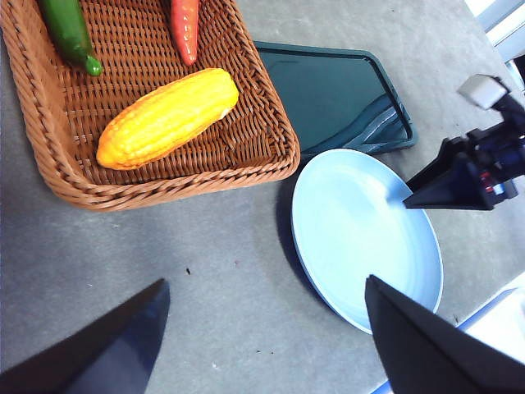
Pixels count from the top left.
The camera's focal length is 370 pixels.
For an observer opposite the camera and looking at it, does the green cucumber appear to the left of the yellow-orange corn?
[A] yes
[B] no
[B] no
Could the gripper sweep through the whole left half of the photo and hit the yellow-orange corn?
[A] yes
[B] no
[A] yes
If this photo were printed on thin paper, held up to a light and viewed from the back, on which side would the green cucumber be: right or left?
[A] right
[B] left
[A] right
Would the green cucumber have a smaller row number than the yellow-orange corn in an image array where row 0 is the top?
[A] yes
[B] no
[A] yes
